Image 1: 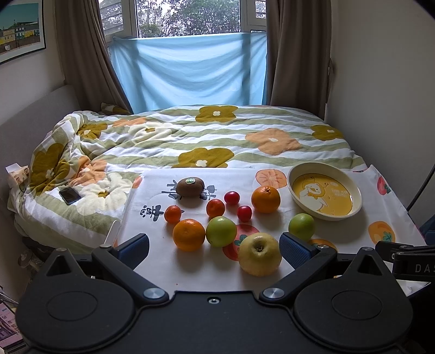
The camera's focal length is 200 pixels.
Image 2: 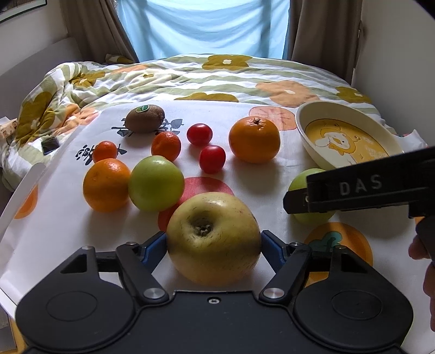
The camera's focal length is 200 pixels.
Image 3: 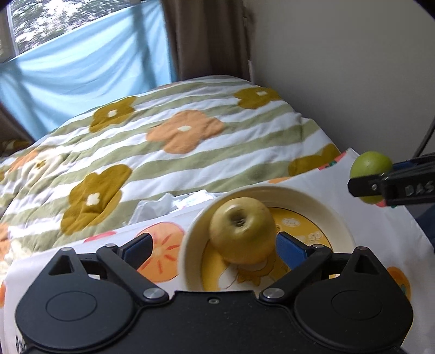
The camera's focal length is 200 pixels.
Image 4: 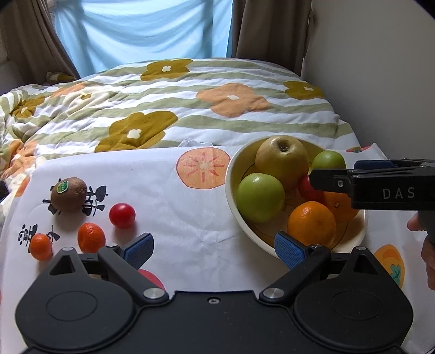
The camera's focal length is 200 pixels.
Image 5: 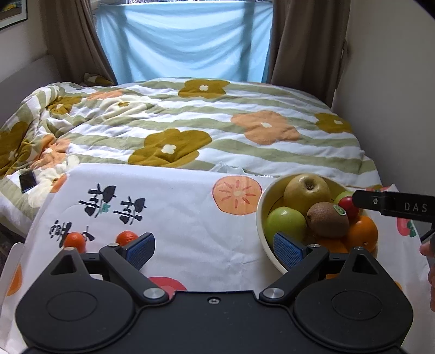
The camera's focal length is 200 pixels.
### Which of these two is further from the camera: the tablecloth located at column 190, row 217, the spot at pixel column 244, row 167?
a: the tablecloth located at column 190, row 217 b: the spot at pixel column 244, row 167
b

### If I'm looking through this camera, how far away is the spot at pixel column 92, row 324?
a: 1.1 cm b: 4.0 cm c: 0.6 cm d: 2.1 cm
b

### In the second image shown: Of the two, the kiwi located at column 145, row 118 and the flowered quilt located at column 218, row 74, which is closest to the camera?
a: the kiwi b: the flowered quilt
a

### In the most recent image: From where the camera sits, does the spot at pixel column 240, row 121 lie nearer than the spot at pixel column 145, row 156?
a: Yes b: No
b

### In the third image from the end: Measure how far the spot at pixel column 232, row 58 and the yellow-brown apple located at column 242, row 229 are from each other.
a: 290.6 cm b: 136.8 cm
b

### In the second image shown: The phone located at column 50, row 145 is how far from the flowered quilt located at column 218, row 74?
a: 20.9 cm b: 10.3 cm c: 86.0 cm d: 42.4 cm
c

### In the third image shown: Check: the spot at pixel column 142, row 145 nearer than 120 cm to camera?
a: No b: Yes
b

